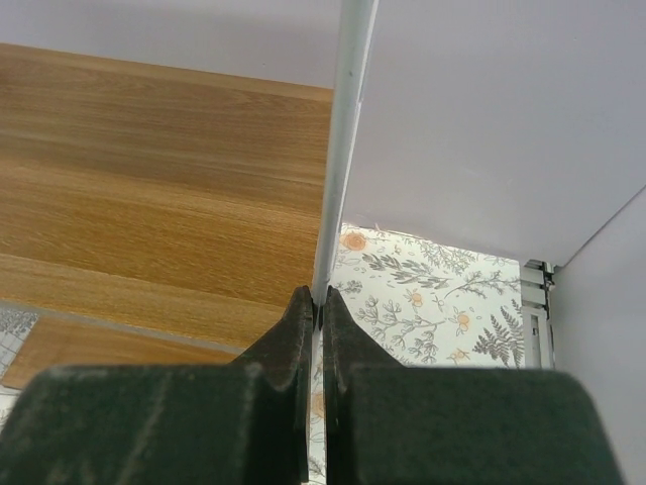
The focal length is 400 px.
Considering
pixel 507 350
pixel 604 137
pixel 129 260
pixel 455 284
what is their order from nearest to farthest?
pixel 129 260 → pixel 604 137 → pixel 507 350 → pixel 455 284

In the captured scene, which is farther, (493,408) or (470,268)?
(470,268)

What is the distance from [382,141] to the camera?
0.423 m

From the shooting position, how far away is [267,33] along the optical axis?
356 mm

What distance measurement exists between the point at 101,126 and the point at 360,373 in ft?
0.858

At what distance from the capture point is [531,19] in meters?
0.299

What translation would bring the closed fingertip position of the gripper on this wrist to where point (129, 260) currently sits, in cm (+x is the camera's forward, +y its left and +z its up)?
(3.8, 9.1, 1.3)

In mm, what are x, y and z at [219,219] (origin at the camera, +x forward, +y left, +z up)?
(204, 53, 14)

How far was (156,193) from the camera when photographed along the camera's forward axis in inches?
8.31

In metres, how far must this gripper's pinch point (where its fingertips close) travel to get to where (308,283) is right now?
0.037

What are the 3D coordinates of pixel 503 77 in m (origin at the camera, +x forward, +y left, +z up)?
(0.338, -0.155, 0.146)

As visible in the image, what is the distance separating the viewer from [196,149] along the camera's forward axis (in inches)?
9.15

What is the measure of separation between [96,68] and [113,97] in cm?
3.8

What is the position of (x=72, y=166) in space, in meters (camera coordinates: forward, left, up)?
(0.220, 0.141, 0.045)

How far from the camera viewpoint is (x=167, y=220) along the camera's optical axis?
7.94 inches

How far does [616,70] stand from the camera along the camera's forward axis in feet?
1.026

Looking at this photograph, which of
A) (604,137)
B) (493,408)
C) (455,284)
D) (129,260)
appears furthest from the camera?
(455,284)

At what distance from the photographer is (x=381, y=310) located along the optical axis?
45.7 centimetres

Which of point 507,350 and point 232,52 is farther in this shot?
point 507,350

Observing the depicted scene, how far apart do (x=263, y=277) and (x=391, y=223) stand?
1.175ft

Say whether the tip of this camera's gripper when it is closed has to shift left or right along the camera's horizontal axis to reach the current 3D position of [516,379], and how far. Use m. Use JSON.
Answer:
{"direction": "right", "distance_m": 0.018}

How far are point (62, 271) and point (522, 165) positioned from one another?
1.329 feet

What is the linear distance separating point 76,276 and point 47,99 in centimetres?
14.3

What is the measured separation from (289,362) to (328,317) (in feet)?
0.104

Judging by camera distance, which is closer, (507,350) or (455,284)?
(507,350)

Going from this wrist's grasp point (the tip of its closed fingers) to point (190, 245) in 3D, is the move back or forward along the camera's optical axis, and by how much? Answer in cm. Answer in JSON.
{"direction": "forward", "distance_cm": 4.5}

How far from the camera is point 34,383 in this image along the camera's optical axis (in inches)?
1.32
